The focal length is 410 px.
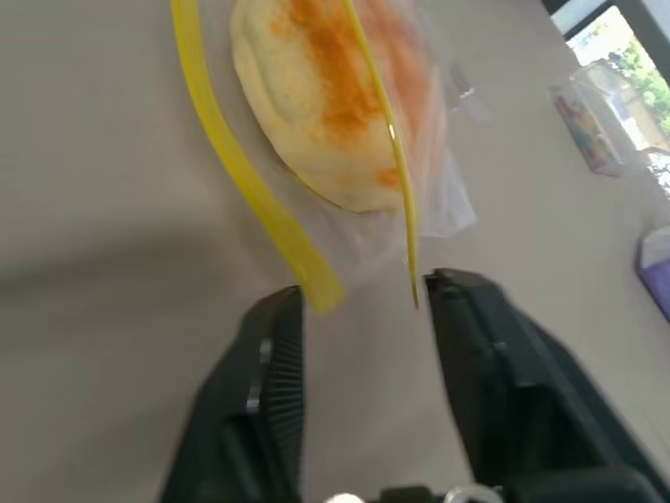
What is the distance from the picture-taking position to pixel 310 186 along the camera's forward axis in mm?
139

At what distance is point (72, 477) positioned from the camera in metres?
0.081

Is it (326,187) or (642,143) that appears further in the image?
(642,143)

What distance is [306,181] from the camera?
0.451ft

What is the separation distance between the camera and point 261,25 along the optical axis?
119mm

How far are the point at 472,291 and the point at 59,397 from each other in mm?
86

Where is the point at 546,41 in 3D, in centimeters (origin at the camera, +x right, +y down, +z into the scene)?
(24.4, -23.9, 47.0)

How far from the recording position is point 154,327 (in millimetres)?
102

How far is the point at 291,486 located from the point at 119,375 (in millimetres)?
51

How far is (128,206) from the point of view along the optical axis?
4.27 inches

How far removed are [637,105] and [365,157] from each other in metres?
0.425

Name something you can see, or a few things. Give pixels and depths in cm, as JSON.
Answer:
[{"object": "bun", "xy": [315, 95], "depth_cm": 12.9}]

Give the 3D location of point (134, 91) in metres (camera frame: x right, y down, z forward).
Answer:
(-0.059, -0.047, 0.121)

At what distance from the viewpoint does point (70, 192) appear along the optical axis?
0.100 meters

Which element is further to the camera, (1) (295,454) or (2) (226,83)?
(2) (226,83)

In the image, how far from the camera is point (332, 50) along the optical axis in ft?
0.372

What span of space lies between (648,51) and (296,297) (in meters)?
0.785

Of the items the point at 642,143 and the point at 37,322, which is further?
the point at 642,143
